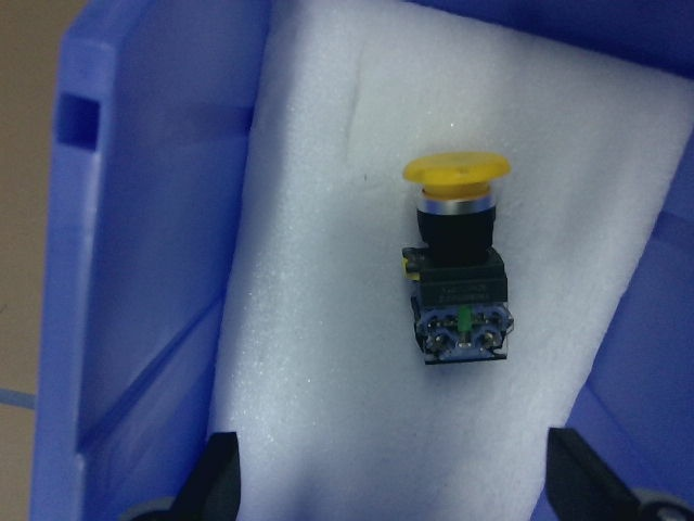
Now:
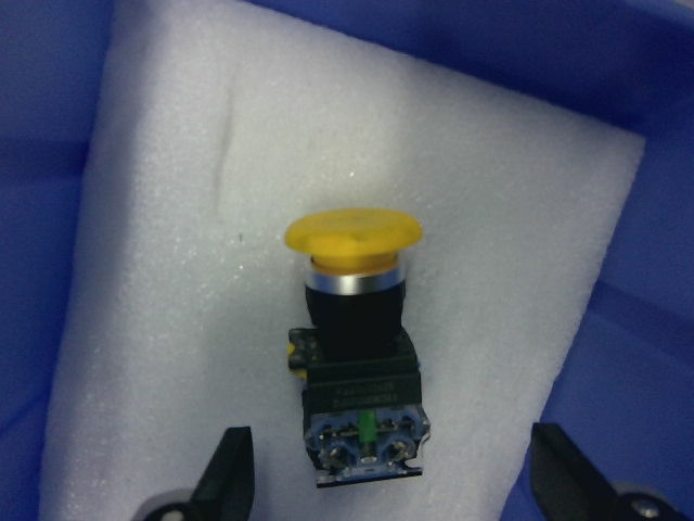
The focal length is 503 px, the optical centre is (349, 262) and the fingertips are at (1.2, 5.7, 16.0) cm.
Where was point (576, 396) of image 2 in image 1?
[639, 311]
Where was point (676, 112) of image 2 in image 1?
out of view
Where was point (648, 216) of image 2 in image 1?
out of view
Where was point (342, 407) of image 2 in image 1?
[445, 302]
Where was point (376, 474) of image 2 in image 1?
[470, 357]
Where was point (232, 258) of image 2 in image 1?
[359, 194]
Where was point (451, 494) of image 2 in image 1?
[529, 389]
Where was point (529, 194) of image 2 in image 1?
[601, 138]
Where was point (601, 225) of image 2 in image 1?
[664, 163]
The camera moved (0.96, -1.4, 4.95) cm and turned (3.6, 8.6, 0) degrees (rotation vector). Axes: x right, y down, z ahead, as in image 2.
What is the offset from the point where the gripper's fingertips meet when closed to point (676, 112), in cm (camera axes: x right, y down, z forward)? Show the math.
In image 1: out of view, so can't triangulate
Depth by eye ≈ 15.4 cm
Right of the camera = (x − centre x) × depth / focal length = (676 − 349) × 15.4 / 503 = 10.0 cm
Down from the camera = (y − centre y) × depth / focal length = (112 − 262) × 15.4 / 503 = -4.6 cm
Offset = (right, down, depth) − fingertips = (10.0, -4.6, 15.4) − (1.2, 5.7, 16.0) = (8.8, -10.3, -0.6) cm
Would the fingertips close on that exact spot? no
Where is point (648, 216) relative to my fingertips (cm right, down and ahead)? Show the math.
In image 1: out of view, so can't triangulate
Depth by eye ≈ 15.9 cm
Right of the camera = (x − centre x) × depth / focal length = (648 − 349) × 15.9 / 503 = 9.5 cm
Down from the camera = (y − centre y) × depth / focal length = (216 − 262) × 15.9 / 503 = -1.5 cm
Offset = (right, down, depth) − fingertips = (9.5, -1.5, 15.9) − (1.2, 5.7, 16.0) = (8.3, -7.2, -0.1) cm
Would the fingertips close on that exact spot? no
